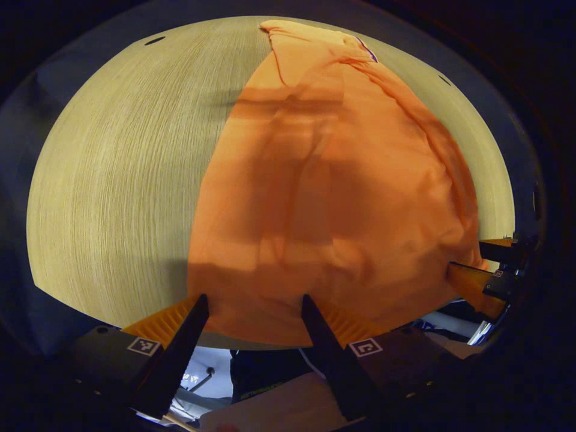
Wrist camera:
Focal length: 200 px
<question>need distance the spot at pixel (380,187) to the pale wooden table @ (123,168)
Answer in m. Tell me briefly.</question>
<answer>Around 0.242 m, point to point.</answer>
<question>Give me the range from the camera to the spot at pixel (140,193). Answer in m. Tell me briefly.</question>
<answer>Maybe 0.132 m.</answer>
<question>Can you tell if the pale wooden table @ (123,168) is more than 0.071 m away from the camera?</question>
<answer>yes</answer>
